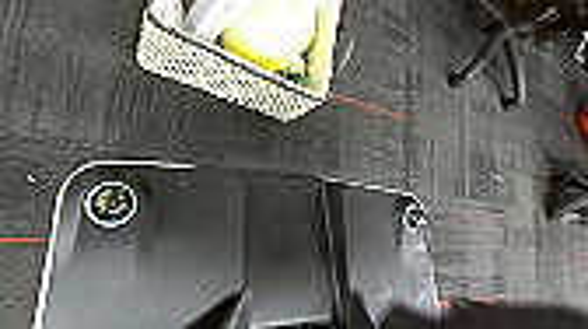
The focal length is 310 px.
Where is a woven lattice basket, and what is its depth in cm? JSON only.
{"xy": [187, 61], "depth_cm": 61.4}
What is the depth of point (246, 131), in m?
0.779
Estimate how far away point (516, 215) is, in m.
1.395
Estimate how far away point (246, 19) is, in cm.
62.9
